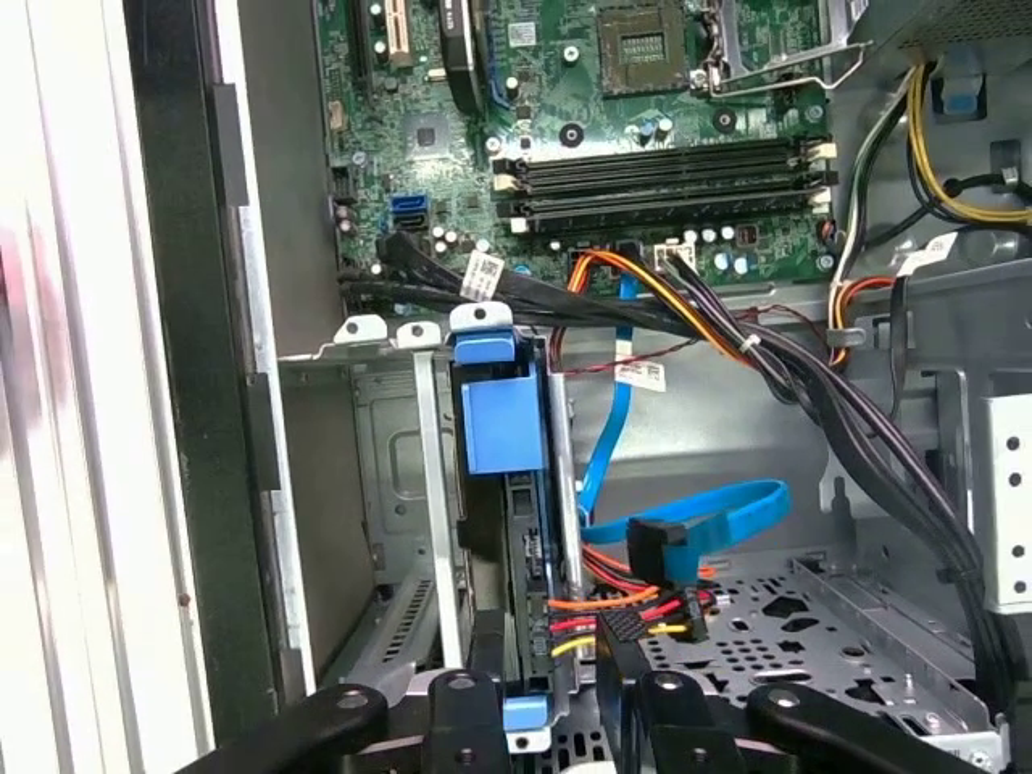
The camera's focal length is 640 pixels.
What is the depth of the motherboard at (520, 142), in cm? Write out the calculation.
Actual size ~ 24.1 cm
Opposite edges: (328, 142), (829, 142)
Apparent size = 829 - 328 = 501 px
Distance from the camera = focal length * actual size / apparent size = 640 * 24.1 / 501 = 30.8 cm
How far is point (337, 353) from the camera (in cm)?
19.0
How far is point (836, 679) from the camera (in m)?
0.227
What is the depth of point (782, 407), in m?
0.337
